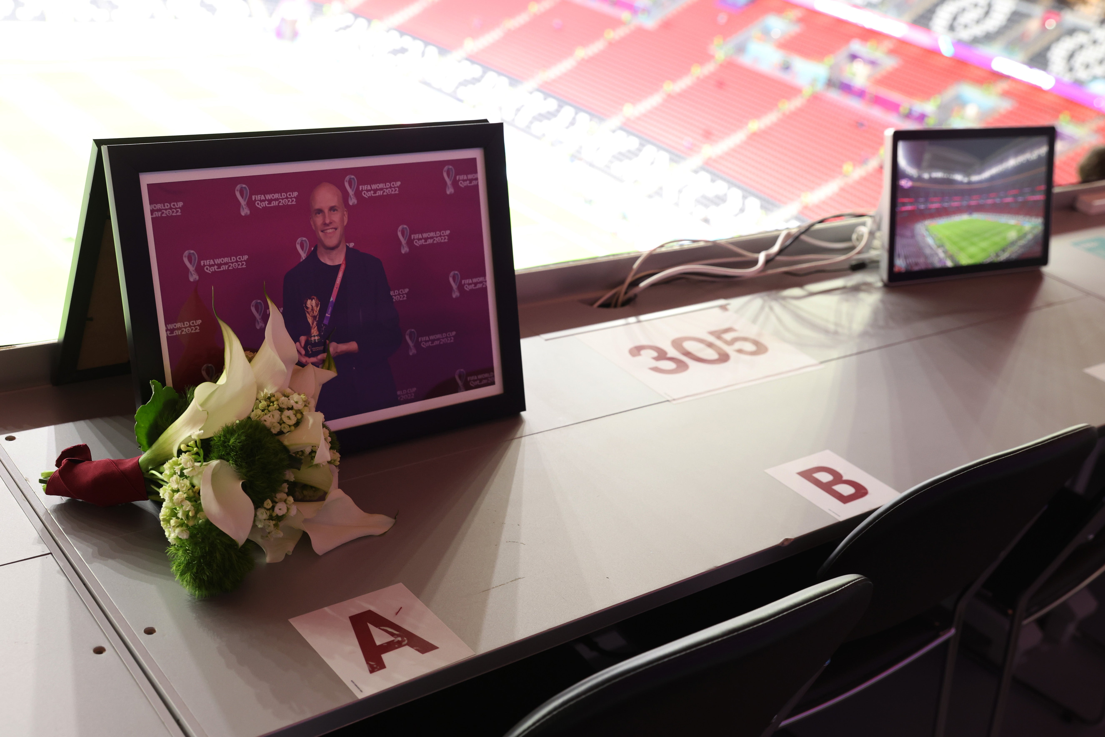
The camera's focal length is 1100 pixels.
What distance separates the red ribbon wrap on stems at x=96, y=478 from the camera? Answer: Estimated at 48 inches.
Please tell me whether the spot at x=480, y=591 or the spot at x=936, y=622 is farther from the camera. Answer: The spot at x=936, y=622, I'd say.
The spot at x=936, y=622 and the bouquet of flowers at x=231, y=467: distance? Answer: Somewhere around 39 inches.
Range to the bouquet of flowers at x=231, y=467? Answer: 44 inches, roughly.
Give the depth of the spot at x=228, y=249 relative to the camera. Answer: 51 inches or so.
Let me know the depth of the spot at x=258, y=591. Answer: 45 inches.
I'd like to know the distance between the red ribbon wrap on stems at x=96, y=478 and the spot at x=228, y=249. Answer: Close to 12 inches.
